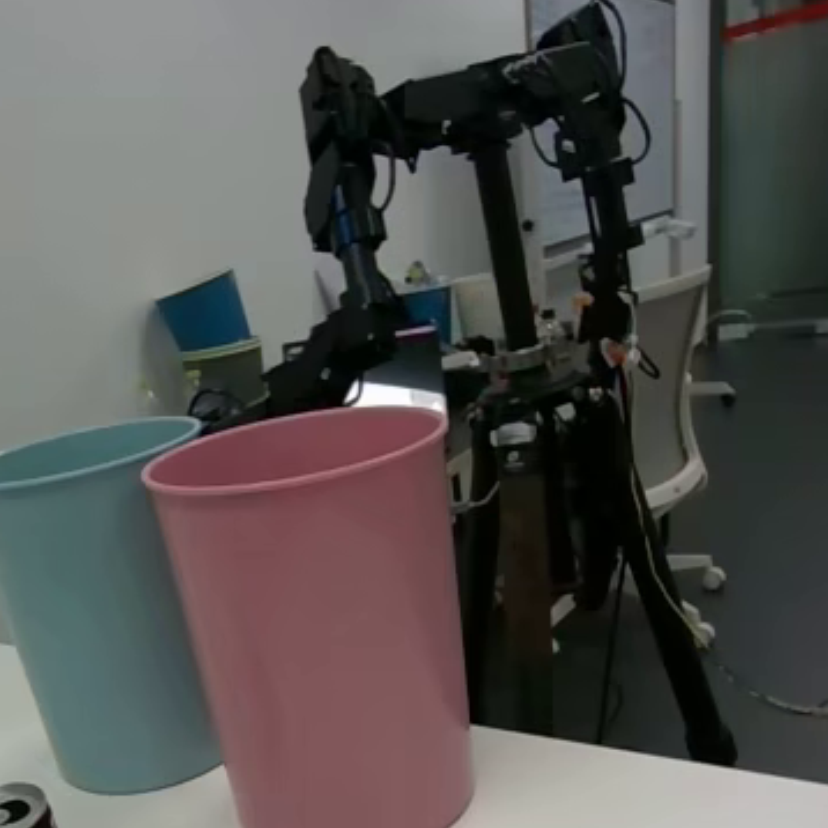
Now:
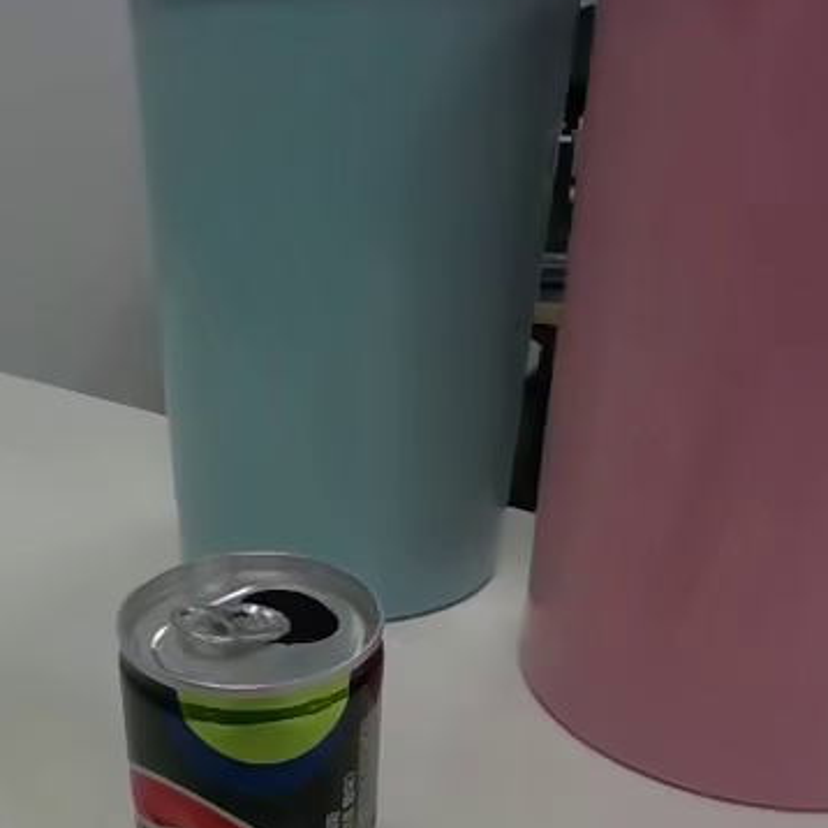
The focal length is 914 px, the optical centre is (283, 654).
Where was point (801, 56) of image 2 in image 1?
[200, 542]
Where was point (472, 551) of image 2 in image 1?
[218, 738]
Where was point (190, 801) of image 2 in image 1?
out of view
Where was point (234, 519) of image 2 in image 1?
[71, 742]
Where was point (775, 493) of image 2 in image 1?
[269, 711]
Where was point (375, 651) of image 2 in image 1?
[38, 823]
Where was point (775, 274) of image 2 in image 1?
[229, 619]
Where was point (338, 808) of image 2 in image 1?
out of view
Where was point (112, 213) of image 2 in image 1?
hidden
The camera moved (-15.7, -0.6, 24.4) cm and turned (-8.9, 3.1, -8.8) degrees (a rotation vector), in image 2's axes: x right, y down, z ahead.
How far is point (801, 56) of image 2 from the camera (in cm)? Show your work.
In image 1: (200, 542)
Lens distortion: too large to triangulate
Depth by eye ≈ 18.5 cm
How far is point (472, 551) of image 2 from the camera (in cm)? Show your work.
In image 1: (218, 738)
Lens distortion: small
Corrected for the turn = (218, 738) rotated by (8.9, -3.1, 8.8) degrees = (167, 581)
Parallax in x = 167 − 472 = -305 px
Pixels from centre = 167 − 283 = -116 px
Depth = (focal length × move right − pixels from centre × move ahead) ÷ parallax = (914 × (-15.7) − (-116) × 24.4) ÷ (-305) = (-14349.8 − (-2830.4)) ÷ (-305) = -11519.4 ÷ (-305) = 37.8 cm
